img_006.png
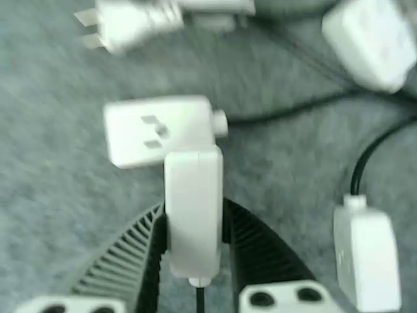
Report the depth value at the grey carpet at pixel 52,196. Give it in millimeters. Roughly 157 millimeters from the viewpoint.
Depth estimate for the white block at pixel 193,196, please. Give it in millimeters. It's roughly 113 millimeters from the lens.
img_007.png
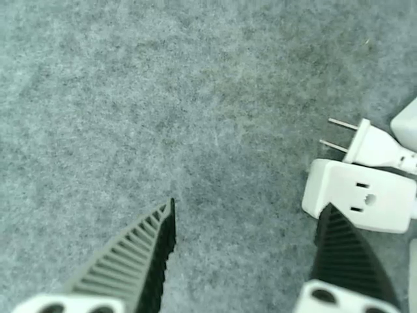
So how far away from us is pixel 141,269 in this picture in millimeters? The depth is 85 millimeters.
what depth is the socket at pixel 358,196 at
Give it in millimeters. It's about 142 millimeters away.
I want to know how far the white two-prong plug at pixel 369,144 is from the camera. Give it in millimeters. I'd estimate 146 millimeters.
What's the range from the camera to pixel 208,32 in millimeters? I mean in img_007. Roughly 162 millimeters from the viewpoint.
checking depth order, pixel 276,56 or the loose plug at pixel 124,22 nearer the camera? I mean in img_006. The loose plug at pixel 124,22 is closer to the camera.
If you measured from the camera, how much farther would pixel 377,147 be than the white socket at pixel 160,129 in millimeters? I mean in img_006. Roughly 35 millimeters.
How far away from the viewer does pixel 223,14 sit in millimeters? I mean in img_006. I'd estimate 167 millimeters.
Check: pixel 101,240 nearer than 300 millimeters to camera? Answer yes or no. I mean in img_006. Yes
